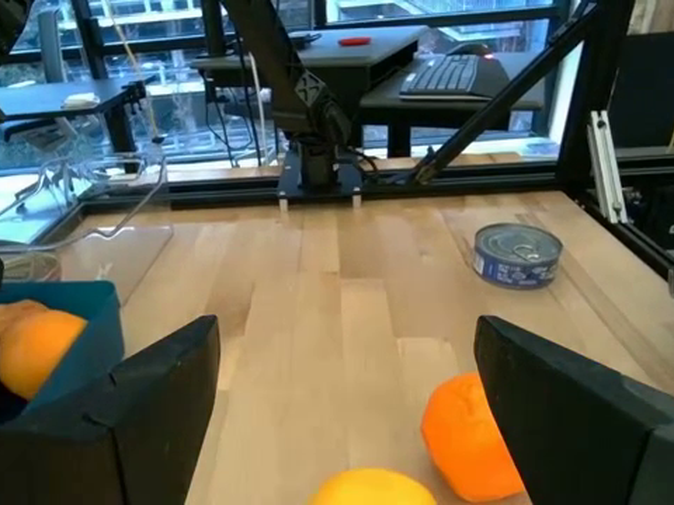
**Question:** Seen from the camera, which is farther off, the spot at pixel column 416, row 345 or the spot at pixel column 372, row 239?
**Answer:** I think the spot at pixel column 372, row 239.

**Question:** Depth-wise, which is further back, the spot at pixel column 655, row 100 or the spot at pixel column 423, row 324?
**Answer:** The spot at pixel column 655, row 100 is deeper.

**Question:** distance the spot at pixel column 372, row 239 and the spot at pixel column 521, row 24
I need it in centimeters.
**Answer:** ~338.9 cm

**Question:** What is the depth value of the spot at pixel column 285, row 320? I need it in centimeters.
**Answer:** About 44.9 cm from the camera.

